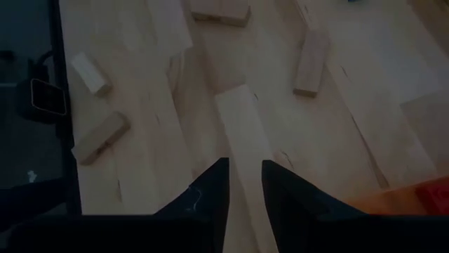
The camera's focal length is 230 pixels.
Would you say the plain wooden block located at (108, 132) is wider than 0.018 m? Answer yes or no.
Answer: Yes
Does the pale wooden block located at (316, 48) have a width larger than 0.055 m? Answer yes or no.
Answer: No
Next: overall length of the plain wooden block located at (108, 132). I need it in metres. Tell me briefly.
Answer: Measured end to end, the plain wooden block located at (108, 132) is approximately 0.078 m.
